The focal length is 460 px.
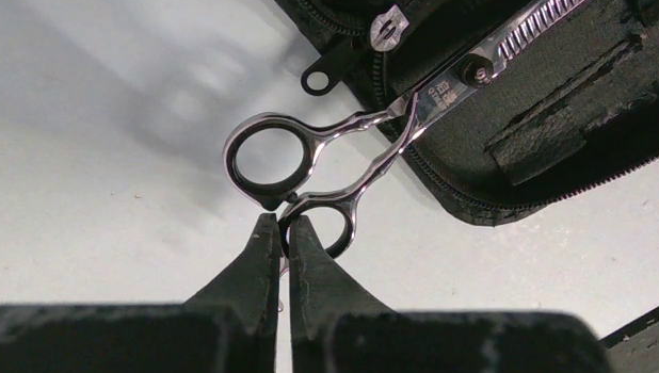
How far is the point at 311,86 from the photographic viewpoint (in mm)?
142

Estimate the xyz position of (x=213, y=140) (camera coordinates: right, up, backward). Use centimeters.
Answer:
(-3.9, 1.6, -15.1)

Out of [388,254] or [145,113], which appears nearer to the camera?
[145,113]

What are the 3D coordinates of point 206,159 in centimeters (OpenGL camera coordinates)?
(-4.3, 0.9, -15.5)

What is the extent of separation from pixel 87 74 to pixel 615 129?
17.2cm

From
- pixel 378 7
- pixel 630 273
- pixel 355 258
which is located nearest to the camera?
pixel 378 7

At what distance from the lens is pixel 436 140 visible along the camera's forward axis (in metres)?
0.155

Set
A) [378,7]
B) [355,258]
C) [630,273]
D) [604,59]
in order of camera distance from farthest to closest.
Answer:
[630,273]
[355,258]
[604,59]
[378,7]

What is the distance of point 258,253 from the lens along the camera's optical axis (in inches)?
4.15

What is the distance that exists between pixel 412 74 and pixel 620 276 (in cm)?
15.5

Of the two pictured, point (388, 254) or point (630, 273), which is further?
point (630, 273)

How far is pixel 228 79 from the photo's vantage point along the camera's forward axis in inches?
5.50

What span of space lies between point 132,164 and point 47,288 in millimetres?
73

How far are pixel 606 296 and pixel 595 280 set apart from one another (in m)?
0.015

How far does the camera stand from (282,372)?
0.234 feet

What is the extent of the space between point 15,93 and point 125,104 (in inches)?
1.30

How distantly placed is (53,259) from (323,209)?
0.349 ft

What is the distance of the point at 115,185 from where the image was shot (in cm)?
15.6

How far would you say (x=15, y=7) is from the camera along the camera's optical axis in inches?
4.67

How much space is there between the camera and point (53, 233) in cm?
16.4

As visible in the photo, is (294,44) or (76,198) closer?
(294,44)

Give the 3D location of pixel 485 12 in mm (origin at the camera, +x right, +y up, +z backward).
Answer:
(43, 49, -130)

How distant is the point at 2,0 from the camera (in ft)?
0.384
